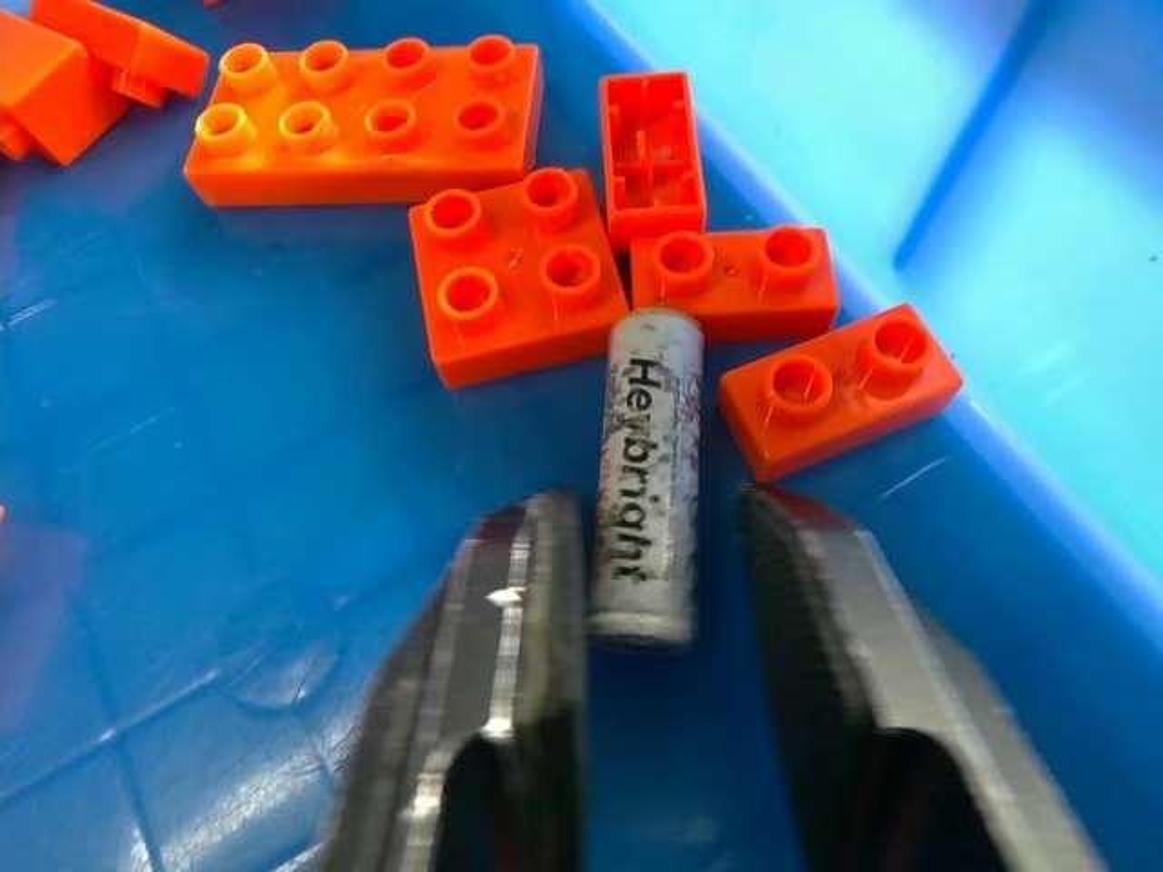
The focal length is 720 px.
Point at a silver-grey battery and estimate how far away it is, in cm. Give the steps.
Location: (647, 473)
Edges: (601, 475), (697, 478)
Size in the image = √((697 − 601)² + (478 − 475)²) = 96 px
Real size ≈ 1.3 cm
Distance from the camera = focal length × real size / size in the image = 720 × 1.3 / 96 = 9.8 cm
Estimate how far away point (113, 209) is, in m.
0.14
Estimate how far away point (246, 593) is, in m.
0.10
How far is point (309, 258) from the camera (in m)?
0.13
